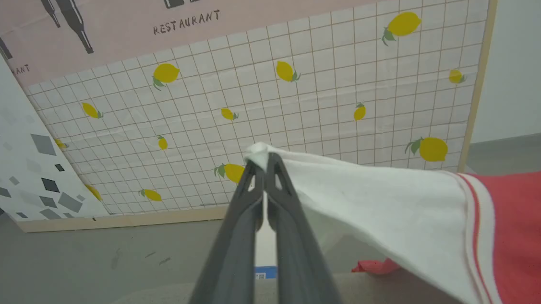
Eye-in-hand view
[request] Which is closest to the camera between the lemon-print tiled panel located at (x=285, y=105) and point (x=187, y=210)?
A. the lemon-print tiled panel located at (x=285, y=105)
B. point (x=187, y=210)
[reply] A
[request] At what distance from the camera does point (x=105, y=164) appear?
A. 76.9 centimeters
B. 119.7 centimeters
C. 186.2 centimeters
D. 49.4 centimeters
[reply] A
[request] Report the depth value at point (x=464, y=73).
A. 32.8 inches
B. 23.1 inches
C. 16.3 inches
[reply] B
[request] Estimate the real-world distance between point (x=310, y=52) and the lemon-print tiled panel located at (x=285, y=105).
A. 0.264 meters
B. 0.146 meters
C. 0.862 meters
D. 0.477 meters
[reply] B
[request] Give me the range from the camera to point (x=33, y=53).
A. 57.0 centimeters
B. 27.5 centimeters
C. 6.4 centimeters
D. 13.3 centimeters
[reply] A
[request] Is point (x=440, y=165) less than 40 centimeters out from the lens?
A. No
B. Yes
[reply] A
